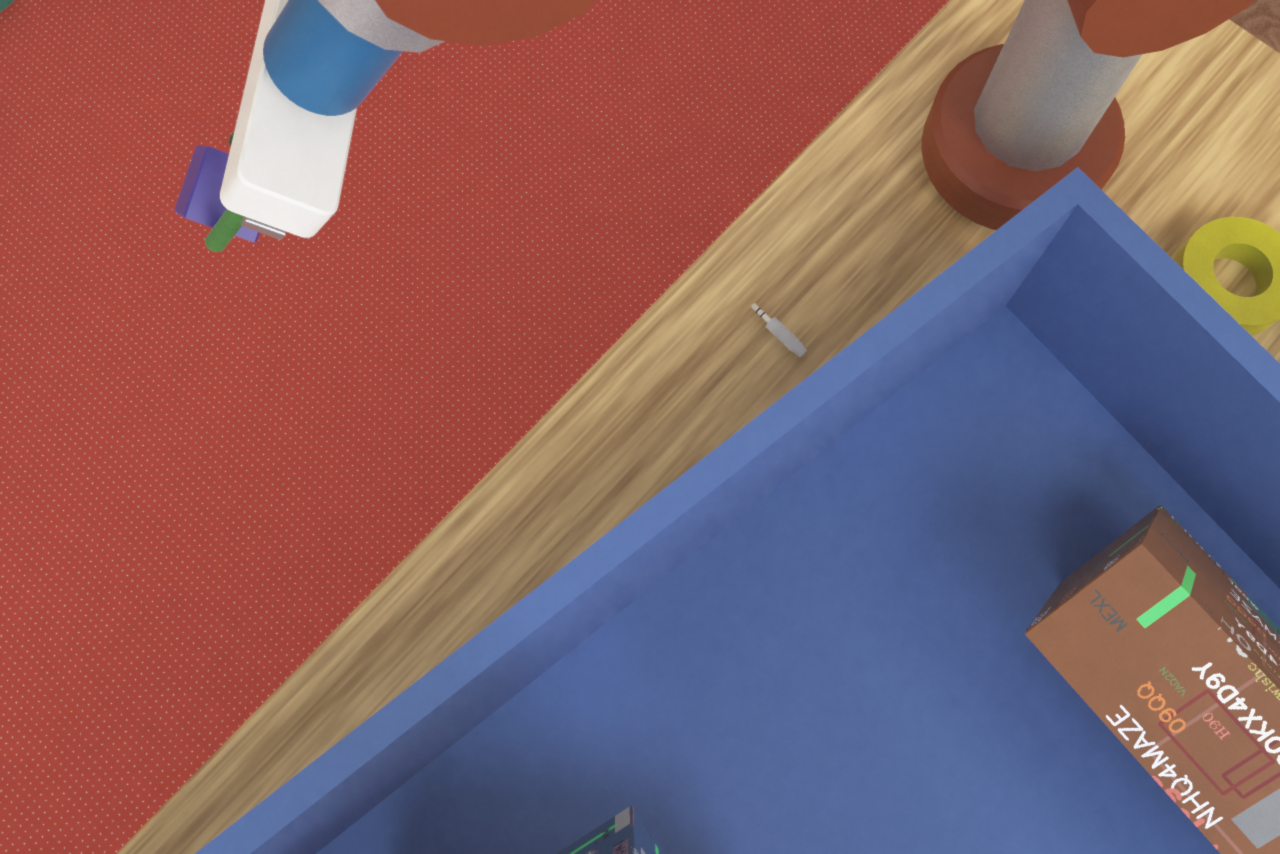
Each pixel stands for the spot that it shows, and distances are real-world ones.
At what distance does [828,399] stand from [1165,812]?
269 millimetres

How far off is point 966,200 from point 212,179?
39.4 cm

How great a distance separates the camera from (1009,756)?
587mm

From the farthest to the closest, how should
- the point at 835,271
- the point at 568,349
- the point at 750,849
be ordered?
1. the point at 568,349
2. the point at 835,271
3. the point at 750,849

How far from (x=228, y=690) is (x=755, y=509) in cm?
109.9

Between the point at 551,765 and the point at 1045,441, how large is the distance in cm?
30.8

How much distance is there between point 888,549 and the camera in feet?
2.031

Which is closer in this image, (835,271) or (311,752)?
(311,752)

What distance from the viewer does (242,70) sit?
178.8 centimetres

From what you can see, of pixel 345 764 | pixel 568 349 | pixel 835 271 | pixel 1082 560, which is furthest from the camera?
pixel 568 349

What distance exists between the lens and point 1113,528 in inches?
24.46

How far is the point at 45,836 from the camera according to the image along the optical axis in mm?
1462

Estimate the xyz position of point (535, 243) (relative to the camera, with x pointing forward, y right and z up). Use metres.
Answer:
(1.697, -0.148, 0.261)

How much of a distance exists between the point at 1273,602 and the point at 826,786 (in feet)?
0.815

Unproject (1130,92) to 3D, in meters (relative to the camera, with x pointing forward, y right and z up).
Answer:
(0.703, 0.289, 0.197)

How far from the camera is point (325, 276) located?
168.5cm

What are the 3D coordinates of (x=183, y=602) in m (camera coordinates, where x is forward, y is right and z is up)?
(1.547, -0.591, -0.227)

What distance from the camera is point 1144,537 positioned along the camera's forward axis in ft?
1.681

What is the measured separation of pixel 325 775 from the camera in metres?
0.475

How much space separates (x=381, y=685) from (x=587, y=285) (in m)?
1.124

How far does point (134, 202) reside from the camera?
5.652 feet

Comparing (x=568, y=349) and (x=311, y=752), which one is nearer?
(x=311, y=752)

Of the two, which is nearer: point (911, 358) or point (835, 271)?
point (911, 358)
